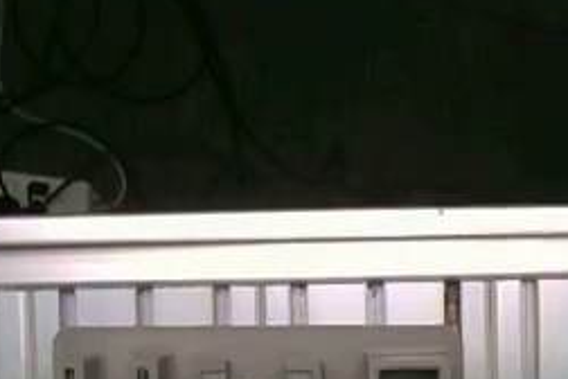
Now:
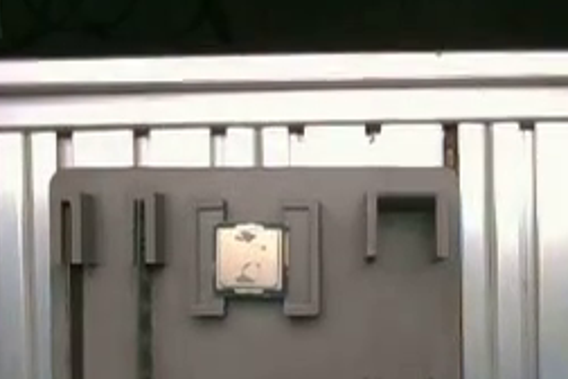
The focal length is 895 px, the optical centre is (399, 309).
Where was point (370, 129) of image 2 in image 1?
[372, 286]
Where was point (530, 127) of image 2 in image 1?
[532, 283]
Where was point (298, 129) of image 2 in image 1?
[301, 287]
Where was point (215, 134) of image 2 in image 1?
[217, 291]
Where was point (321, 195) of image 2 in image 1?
[323, 356]
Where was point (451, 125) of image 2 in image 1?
[453, 281]
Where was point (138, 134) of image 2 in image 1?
[141, 291]
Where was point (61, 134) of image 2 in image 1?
[64, 291]
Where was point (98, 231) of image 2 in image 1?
out of view
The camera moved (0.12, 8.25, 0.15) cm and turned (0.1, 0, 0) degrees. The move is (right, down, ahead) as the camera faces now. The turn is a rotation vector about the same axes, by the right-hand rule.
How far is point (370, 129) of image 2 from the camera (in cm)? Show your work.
Match in image 1: (372, 286)
Lens distortion: small
Corrected for the turn = (372, 286) rotated by (-0.1, 0, 0) degrees = (372, 288)
Shift in y = 288 − 129 = 159 px
Pixels from centre = 288 − 309 = -21 px
Depth = (focal length × move down − pixels from centre × move ahead) ÷ shift = (895 × 8.25 − (-21) × 0.15) ÷ 159 = (7383.75 − (-3.15)) ÷ 159 = 7386.9 ÷ 159 = 46.5 cm
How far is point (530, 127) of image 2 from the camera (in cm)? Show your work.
Match in image 1: (532, 283)
Lens distortion: small
Corrected for the turn = (532, 283) rotated by (-0.1, 0, 0) degrees = (532, 285)
Shift in y = 285 − 127 = 158 px
Pixels from centre = 285 − 309 = -24 px
Depth = (focal length × move down − pixels from centre × move ahead) ÷ shift = (895 × 8.25 − (-24) × 0.15) ÷ 158 = (7383.75 − (-3.6)) ÷ 158 = 7387.35 ÷ 158 = 46.8 cm
